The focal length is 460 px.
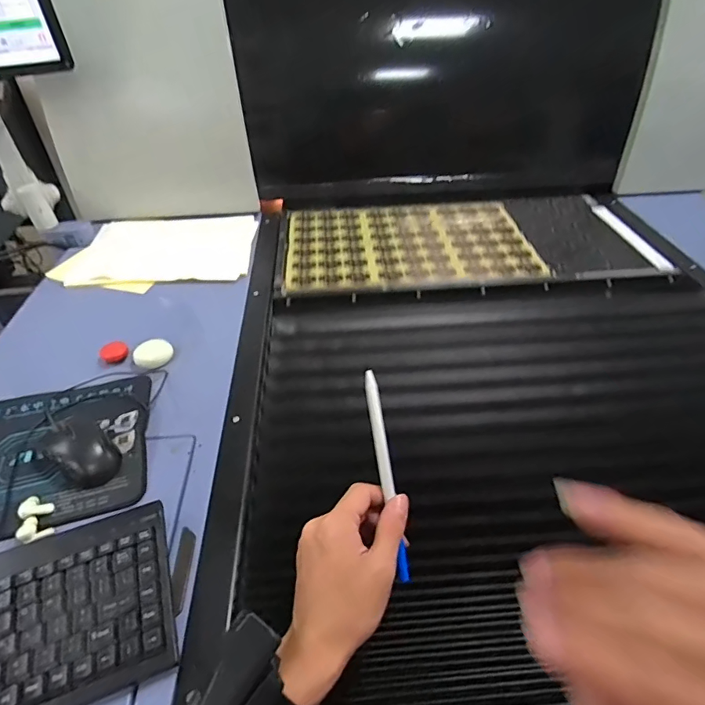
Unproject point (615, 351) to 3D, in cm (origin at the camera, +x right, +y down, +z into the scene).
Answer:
(37.5, -0.2, 65.3)

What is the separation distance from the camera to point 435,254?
0.85 m

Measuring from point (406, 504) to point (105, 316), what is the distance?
0.60 m

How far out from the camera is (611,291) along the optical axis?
762mm

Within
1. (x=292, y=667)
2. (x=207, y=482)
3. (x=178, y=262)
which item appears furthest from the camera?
(x=178, y=262)

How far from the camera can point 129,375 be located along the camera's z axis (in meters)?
0.66

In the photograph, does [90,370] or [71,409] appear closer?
[71,409]

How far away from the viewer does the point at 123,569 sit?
400 mm

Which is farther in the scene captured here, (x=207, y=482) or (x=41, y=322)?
(x=41, y=322)

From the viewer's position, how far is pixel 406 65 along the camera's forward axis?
1.45 m

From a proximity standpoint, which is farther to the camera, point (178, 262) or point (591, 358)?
point (178, 262)

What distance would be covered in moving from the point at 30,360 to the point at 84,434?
0.855 ft

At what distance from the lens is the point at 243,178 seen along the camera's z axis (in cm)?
95.4

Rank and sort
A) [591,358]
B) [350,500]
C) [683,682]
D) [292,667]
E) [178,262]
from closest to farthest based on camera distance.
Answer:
[683,682] → [292,667] → [350,500] → [591,358] → [178,262]

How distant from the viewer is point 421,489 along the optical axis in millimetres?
488

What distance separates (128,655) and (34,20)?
875 millimetres

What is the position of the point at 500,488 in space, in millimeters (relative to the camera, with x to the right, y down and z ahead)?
(159, 146, 491)

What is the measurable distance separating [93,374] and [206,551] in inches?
14.44

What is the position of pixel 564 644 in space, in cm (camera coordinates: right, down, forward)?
(8.4, 11.5, 18.1)

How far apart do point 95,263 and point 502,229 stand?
2.537 feet

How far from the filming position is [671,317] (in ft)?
2.31

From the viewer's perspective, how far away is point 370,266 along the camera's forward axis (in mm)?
818

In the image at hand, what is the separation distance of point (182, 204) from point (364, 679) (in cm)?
90.9
